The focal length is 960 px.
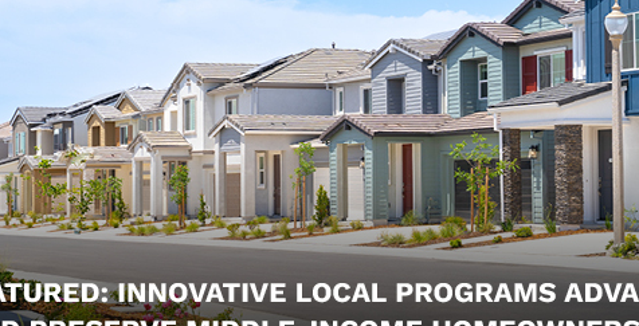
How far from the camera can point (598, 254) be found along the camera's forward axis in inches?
778

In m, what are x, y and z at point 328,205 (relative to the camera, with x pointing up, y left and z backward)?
(-1.52, -0.31, -33.99)

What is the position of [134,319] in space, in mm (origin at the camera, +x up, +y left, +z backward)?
(-1799, 2114, -11030)

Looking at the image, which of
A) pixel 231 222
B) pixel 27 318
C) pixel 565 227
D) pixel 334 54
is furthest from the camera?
pixel 334 54

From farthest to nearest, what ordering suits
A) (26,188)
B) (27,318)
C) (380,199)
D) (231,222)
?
(26,188) > (231,222) > (380,199) > (27,318)

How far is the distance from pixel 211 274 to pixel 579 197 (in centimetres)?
1176

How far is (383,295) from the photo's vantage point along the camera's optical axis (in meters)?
13.6

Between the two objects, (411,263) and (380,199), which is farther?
(380,199)

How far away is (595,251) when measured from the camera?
2027 cm

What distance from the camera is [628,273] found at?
53.3 feet

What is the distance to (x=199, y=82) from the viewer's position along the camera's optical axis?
146 ft

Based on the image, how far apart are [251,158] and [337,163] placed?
519 centimetres

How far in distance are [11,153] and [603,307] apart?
2585 inches

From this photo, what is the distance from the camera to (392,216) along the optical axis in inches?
1330

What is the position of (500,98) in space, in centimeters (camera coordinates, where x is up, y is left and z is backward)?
(206, -577, -3077)

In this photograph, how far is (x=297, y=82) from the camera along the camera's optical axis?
42.3 metres

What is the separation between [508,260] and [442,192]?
12924mm

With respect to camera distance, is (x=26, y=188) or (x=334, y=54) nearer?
(x=334, y=54)

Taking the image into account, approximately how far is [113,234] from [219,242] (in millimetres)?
8286

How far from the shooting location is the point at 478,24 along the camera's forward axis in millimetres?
31632

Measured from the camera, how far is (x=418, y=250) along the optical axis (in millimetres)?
23175

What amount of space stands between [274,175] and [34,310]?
97.3 ft
